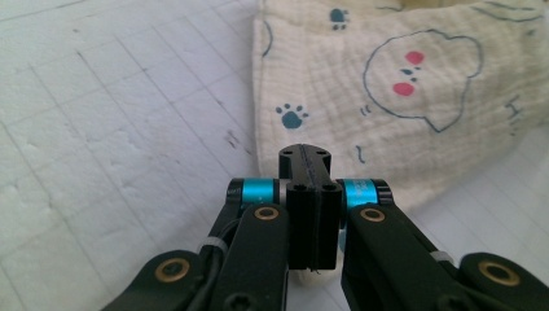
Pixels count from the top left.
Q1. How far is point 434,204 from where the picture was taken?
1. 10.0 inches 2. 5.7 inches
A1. 2. 5.7 inches

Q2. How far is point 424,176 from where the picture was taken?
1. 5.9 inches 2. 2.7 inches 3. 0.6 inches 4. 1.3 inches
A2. 1. 5.9 inches

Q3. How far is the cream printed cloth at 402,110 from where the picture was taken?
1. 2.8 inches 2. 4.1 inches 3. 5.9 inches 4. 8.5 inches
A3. 3. 5.9 inches

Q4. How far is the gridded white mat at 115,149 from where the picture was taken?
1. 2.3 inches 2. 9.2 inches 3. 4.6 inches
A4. 3. 4.6 inches

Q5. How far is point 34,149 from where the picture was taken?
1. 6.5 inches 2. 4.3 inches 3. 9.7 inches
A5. 2. 4.3 inches

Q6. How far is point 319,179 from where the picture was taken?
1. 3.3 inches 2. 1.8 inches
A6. 1. 3.3 inches

